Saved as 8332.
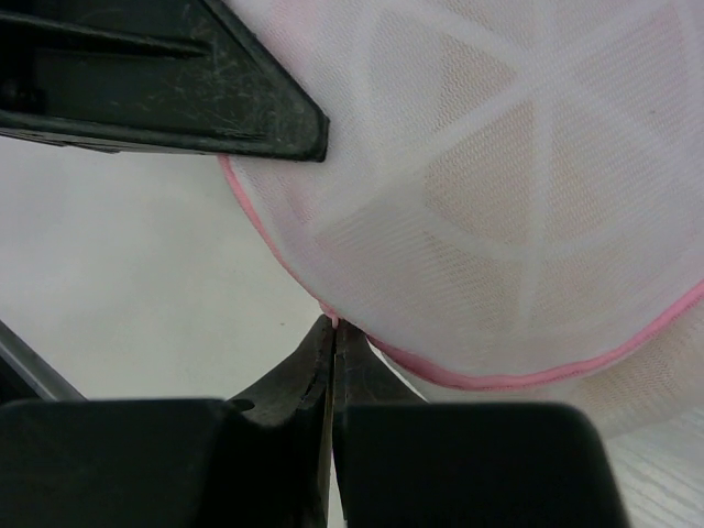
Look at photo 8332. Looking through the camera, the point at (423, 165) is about 0.120 m away.
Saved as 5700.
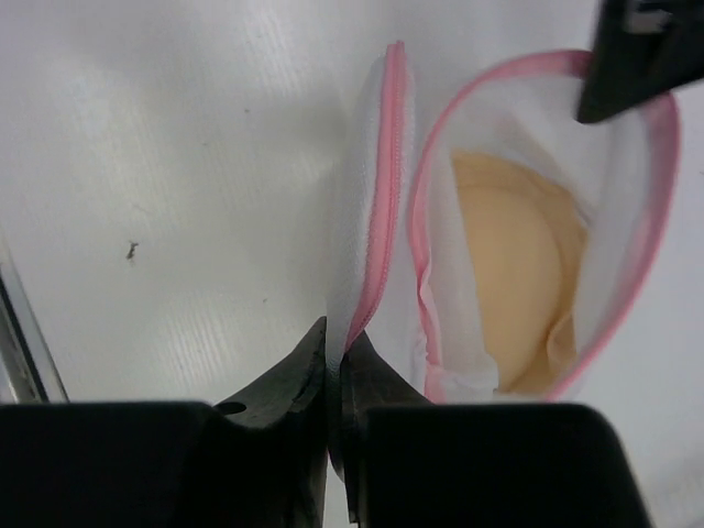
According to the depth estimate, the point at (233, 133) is 0.289 m from the camera.
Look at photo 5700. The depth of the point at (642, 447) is 0.352 m.
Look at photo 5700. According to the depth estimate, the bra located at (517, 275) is 0.313 m from the camera.
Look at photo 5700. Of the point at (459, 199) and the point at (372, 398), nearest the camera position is the point at (372, 398).
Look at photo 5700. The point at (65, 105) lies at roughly 0.273 m from the camera.
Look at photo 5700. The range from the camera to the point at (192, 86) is 0.283 m.
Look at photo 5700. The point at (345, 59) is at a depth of 0.295 m.
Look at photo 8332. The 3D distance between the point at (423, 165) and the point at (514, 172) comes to 0.027 m.
